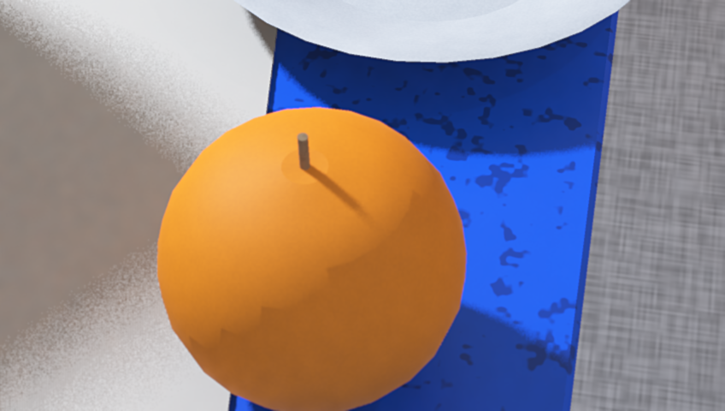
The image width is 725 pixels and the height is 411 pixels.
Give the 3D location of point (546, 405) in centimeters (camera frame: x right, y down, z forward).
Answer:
(4.8, 5.2, 40.3)

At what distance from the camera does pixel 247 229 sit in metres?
0.354

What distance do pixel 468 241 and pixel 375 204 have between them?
0.282 feet

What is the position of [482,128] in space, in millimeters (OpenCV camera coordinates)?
(36, -23, 466)

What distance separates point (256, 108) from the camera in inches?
18.52

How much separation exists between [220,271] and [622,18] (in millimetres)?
1422

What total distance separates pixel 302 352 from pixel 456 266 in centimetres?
4.5

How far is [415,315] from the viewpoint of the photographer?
1.185 feet

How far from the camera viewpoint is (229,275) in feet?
1.162

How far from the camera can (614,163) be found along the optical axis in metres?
1.586

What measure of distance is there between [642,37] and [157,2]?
1263 millimetres

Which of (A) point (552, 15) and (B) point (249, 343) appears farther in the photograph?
(A) point (552, 15)

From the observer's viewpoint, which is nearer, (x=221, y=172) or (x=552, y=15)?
(x=221, y=172)

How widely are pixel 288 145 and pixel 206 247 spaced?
0.031 m

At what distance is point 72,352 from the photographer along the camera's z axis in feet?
1.360

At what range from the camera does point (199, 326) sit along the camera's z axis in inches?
14.32

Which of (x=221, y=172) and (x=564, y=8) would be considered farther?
(x=564, y=8)

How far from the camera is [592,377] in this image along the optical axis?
1.420 meters

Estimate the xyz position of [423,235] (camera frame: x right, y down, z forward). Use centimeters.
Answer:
(1.4, 0.7, 36.2)

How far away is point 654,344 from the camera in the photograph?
144.2 centimetres

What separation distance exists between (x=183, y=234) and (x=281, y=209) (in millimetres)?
27
